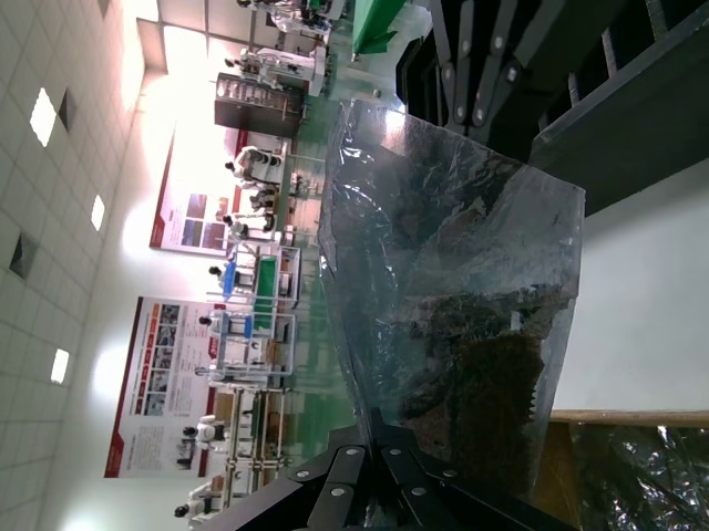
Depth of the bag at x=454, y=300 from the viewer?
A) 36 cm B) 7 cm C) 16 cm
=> C
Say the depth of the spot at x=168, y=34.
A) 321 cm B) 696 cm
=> B
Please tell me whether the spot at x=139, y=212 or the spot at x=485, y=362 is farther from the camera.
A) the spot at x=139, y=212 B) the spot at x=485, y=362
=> A
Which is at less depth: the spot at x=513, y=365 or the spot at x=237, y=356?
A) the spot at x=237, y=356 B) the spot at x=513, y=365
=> B
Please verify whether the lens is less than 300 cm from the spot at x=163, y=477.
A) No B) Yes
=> A
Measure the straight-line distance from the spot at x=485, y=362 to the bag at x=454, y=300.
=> 3 cm
